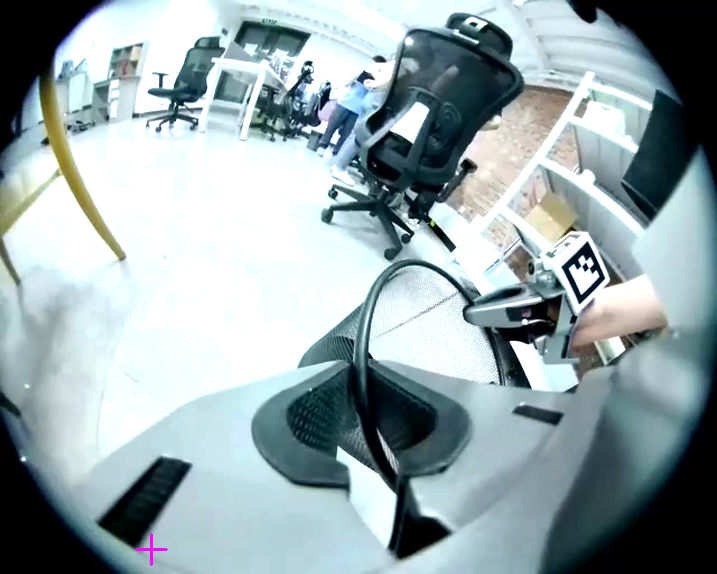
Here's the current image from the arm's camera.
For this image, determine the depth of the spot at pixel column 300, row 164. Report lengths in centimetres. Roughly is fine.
~130 cm

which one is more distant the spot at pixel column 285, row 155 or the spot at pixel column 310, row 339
the spot at pixel column 285, row 155

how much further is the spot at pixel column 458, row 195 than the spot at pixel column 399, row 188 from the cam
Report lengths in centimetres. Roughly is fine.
~110 cm

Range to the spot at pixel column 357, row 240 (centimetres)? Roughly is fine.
~83 cm

